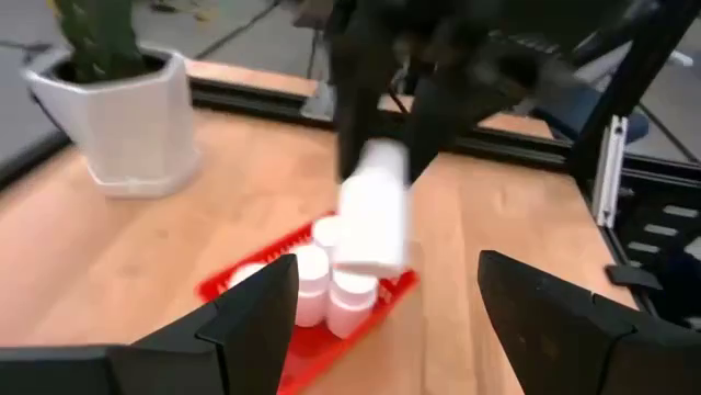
Question: What distance is pixel column 194, row 181 from the camera at in inches? Reply in plain English.
Answer: Its depth is about 17.9 in.

Question: Checking: how far is pixel column 192, row 167 from my camera right now in inches? Reply in plain English.
Answer: Looks like 17.8 in.

Question: Pixel column 452, row 40 vs pixel column 214, row 325: is the first one nearer the camera? (yes/no)
Answer: no

Question: Which object, pixel column 239, row 254 or pixel column 659, row 213, has more distance to the camera? Reply in plain English.
Answer: I'd go with pixel column 659, row 213.

Question: If I'm looking through this camera, how far away is pixel column 227, row 72 in inches? Reply in plain English.
Answer: Roughly 27.3 in.

Question: Quick check: how far is pixel column 659, row 213 from pixel column 239, row 254 in inches? Reply in plain English.
Answer: Close to 25.0 in.

